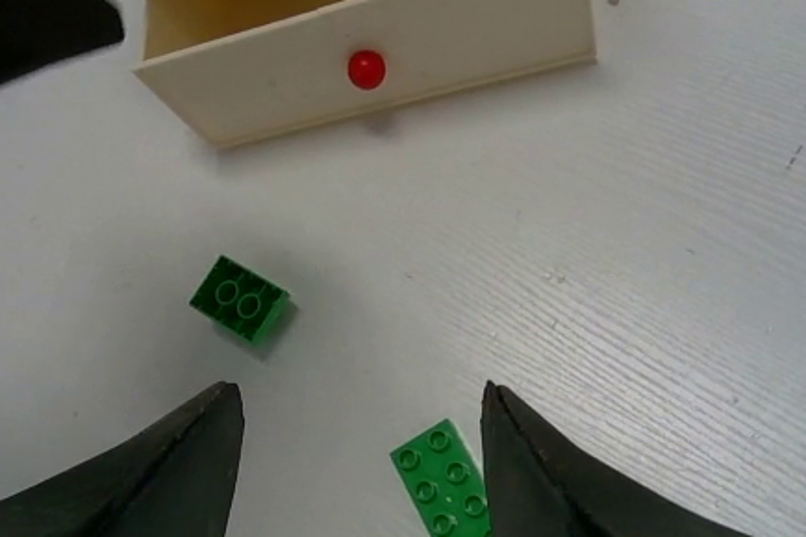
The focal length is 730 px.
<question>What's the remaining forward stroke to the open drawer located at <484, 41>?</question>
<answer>24.8 cm</answer>
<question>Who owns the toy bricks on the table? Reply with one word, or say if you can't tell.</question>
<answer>Unknown</answer>
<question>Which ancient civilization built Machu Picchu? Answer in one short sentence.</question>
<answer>Machu Picchu was built by the Inca.</answer>
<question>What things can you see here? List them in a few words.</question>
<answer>Two toy bricks, a drawer with a knob, gripper fingers, a pale tabletop</answer>
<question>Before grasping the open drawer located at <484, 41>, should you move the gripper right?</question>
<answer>Yes</answer>
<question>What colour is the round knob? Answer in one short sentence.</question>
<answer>The round knob is red.</answer>
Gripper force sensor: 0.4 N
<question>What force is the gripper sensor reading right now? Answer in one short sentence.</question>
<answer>The gripper force sensor reads 0.4 N.</answer>
